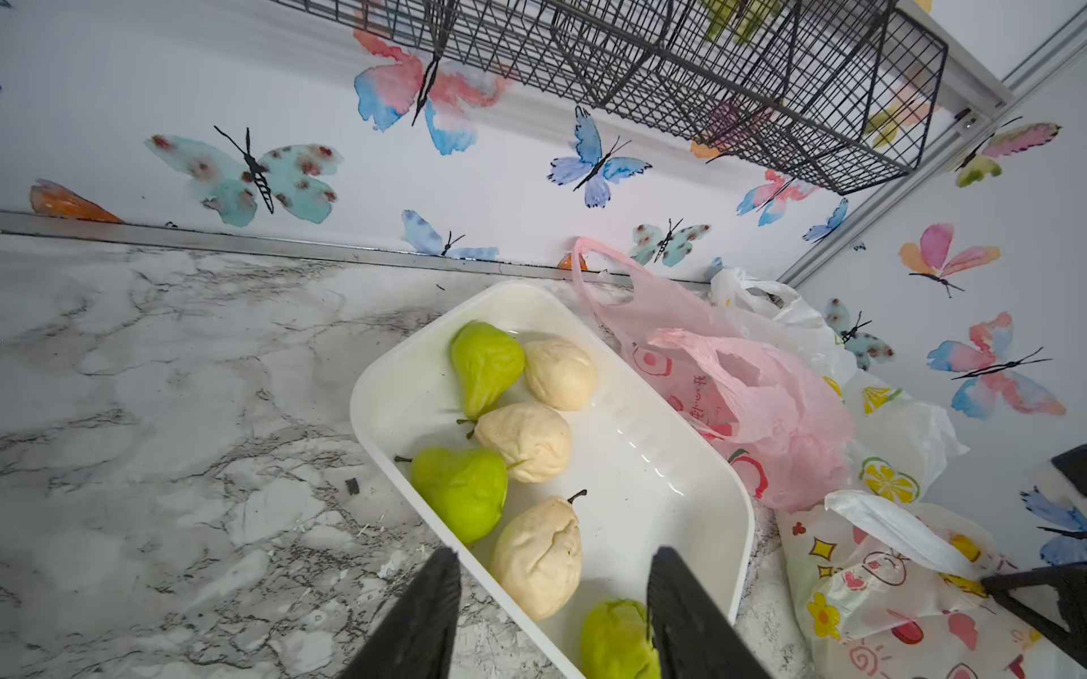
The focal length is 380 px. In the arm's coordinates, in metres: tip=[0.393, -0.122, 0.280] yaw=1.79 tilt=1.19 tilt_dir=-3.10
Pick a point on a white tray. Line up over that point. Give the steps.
White tray: pixel (666, 491)
Where the gripper would land: (409, 640)
Gap right in the image ≈ 0.257 m
Gap up in the image ≈ 0.135 m
Image right, in the arm's axes = (cos(yaw), sin(yaw)) = (cos(1.79), sin(1.79)) = (-0.217, 0.976)
Image up, in the arm's axes = (-sin(yaw), cos(yaw)) = (-0.976, -0.217)
Move = gap right * image right + gap up * image up = 0.257 * (-0.217, 0.976) + 0.135 * (-0.976, -0.217) = (-0.188, 0.222) m
Goal = tip + move = (0.393, -0.122) + (-0.188, 0.222) = (0.205, 0.100) m
Distance to move = sqrt((-0.188)^2 + 0.222^2) = 0.291 m
Lined up already (within 0.02 m)? 0.291 >= 0.02, so no
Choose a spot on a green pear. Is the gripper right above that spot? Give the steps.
Green pear: pixel (484, 352)
Where the gripper would land: (409, 640)
Gap right in the image ≈ 0.015 m
Gap up in the image ≈ 0.207 m
Image right, in the arm's axes = (cos(yaw), sin(yaw)) = (cos(1.79), sin(1.79)) = (-0.217, 0.976)
Image up, in the arm's axes = (-sin(yaw), cos(yaw)) = (-0.976, -0.217)
Move = gap right * image right + gap up * image up = 0.015 * (-0.217, 0.976) + 0.207 * (-0.976, -0.217) = (-0.205, -0.030) m
Goal = tip + move = (0.393, -0.122) + (-0.205, -0.030) = (0.188, -0.152) m
Distance to move = sqrt((-0.205)^2 + (-0.030)^2) = 0.207 m
Lined up (within 0.02 m)? 0.207 >= 0.02, so no
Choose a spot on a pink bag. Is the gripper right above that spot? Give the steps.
Pink bag: pixel (764, 408)
Where the gripper would land: (409, 640)
Gap right in the image ≈ 0.292 m
Gap up in the image ≈ 0.177 m
Image right, in the arm's axes = (cos(yaw), sin(yaw)) = (cos(1.79), sin(1.79)) = (-0.217, 0.976)
Image up, in the arm's axes = (-sin(yaw), cos(yaw)) = (-0.976, -0.217)
Move = gap right * image right + gap up * image up = 0.292 * (-0.217, 0.976) + 0.177 * (-0.976, -0.217) = (-0.236, 0.247) m
Goal = tip + move = (0.393, -0.122) + (-0.236, 0.247) = (0.157, 0.125) m
Distance to move = sqrt((-0.236)^2 + 0.247^2) = 0.342 m
Lined up (within 0.02 m)? 0.342 >= 0.02, so no
